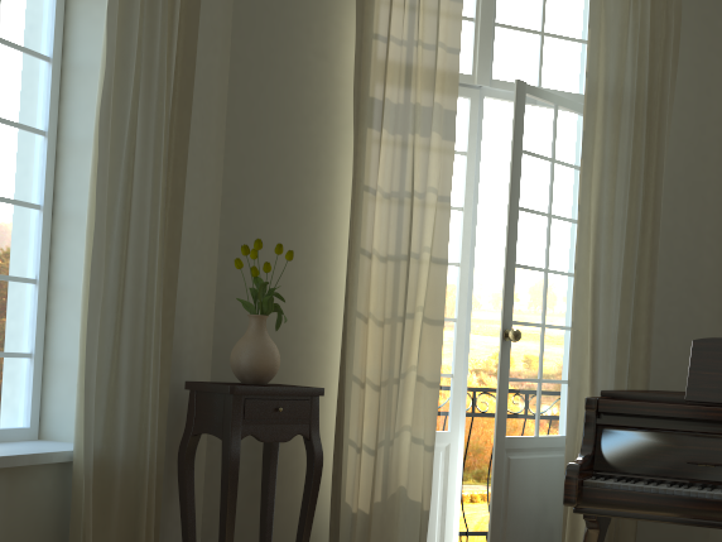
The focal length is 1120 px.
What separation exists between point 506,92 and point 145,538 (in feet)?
10.1

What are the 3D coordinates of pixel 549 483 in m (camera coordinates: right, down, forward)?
(1.00, 1.12, 5.84)

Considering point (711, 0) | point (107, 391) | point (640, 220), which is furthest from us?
point (711, 0)

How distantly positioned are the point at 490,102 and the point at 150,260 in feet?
31.7

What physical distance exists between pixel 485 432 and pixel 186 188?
8929 millimetres

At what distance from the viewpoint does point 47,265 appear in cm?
451

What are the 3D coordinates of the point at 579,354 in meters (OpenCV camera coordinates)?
(1.09, 0.41, 5.50)

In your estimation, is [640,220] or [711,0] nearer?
[640,220]

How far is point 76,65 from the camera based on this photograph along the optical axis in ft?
15.0

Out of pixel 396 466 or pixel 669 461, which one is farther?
pixel 396 466

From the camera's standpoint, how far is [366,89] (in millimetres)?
5211

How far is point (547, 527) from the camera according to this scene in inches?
229

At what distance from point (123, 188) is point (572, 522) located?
2.74 m

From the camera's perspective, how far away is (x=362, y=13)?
17.0 feet

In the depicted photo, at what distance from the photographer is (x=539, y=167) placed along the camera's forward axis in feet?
19.1

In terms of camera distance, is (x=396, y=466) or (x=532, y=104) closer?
(x=396, y=466)

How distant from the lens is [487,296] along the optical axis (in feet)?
43.6

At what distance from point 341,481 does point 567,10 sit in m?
2.88

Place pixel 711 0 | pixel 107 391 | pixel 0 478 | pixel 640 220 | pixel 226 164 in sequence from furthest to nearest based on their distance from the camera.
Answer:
pixel 711 0, pixel 640 220, pixel 226 164, pixel 107 391, pixel 0 478

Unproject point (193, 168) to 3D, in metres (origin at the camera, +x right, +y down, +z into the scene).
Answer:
(-0.71, -0.43, 4.89)

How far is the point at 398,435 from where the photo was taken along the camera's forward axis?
5.22 m

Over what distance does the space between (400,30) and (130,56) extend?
4.87 ft

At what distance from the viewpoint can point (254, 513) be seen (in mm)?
5074
